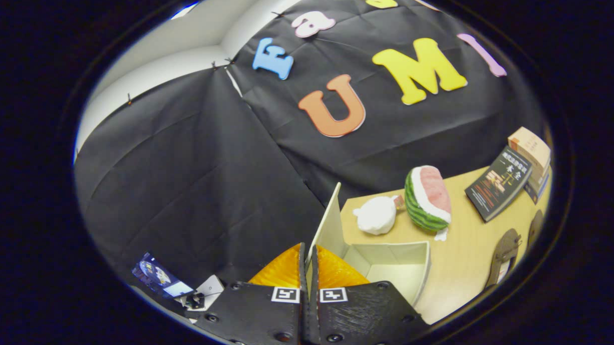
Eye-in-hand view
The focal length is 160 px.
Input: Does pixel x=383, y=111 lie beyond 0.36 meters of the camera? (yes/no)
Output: Yes.
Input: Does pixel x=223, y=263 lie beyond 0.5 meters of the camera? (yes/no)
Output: Yes.
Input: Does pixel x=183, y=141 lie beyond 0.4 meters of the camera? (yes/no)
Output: Yes.
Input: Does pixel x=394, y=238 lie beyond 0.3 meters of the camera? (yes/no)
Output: Yes.
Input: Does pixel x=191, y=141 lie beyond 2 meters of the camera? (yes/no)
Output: No.
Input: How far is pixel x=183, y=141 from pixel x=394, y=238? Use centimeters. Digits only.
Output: 113.2
